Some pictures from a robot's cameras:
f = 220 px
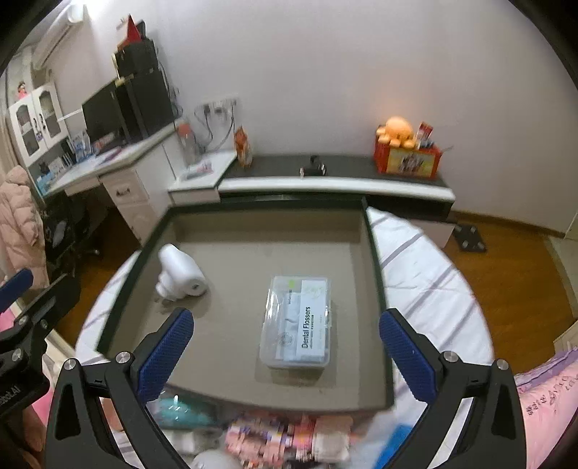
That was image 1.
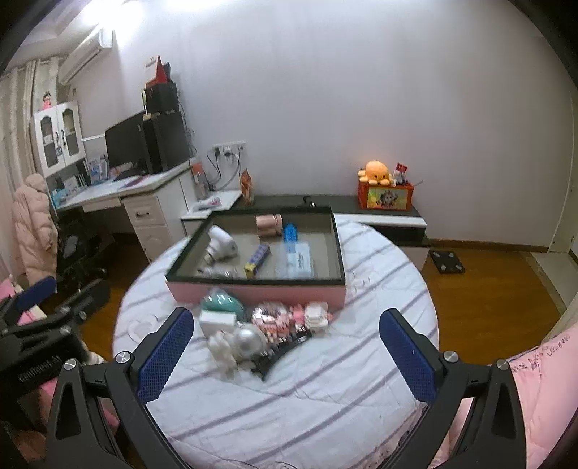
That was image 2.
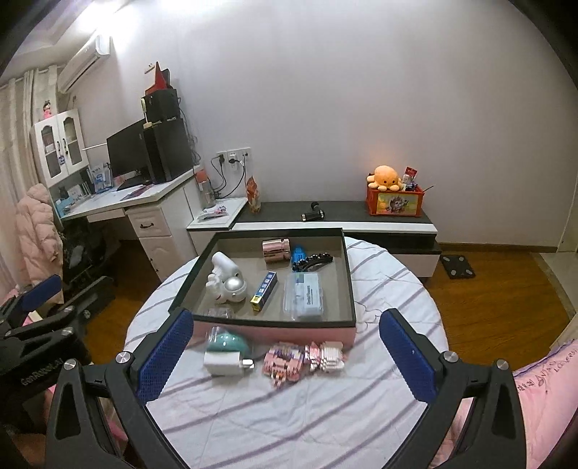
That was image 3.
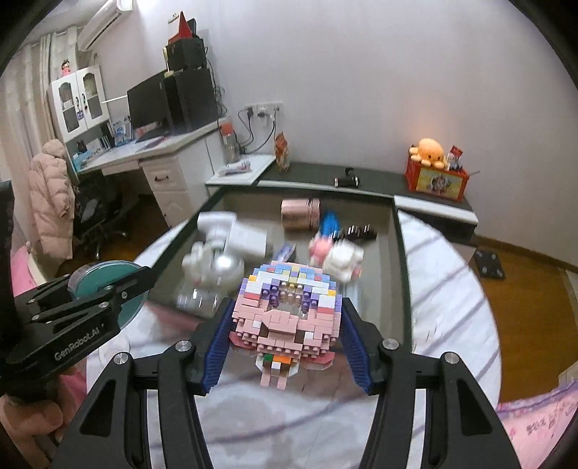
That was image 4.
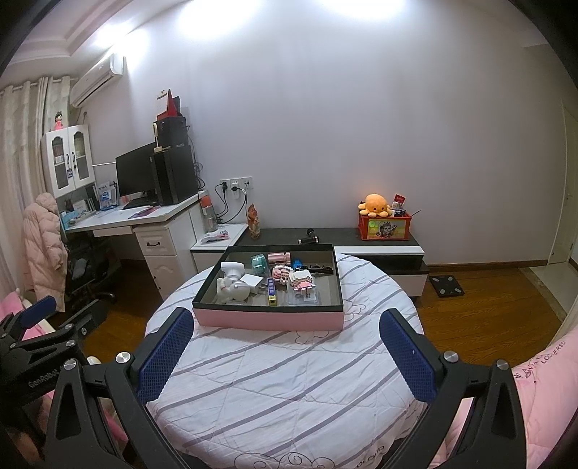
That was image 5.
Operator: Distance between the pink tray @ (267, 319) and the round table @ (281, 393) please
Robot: around 13.5 cm
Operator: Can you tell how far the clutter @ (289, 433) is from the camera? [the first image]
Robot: around 13.4 cm
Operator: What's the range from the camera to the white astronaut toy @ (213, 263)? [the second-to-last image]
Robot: around 24.7 cm
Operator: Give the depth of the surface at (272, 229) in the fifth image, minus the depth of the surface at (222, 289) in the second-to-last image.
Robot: 134.8 cm
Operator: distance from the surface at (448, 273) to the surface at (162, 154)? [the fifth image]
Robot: around 232.2 cm
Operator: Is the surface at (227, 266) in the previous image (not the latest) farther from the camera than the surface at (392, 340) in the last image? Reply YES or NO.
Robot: YES
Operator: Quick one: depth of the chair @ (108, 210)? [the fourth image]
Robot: around 136.5 cm
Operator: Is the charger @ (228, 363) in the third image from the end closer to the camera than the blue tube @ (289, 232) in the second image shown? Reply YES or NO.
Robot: YES
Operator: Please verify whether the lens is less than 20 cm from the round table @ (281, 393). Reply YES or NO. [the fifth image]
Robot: NO
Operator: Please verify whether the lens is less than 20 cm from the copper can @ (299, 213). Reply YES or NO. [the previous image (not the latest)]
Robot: NO
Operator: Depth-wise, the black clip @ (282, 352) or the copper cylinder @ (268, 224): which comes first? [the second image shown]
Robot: the black clip
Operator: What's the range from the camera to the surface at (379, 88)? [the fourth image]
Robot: around 86.1 cm
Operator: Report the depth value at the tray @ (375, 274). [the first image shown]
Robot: around 20.0 cm
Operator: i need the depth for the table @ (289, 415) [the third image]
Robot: around 21.5 cm
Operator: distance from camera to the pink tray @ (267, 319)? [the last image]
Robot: around 37.6 cm
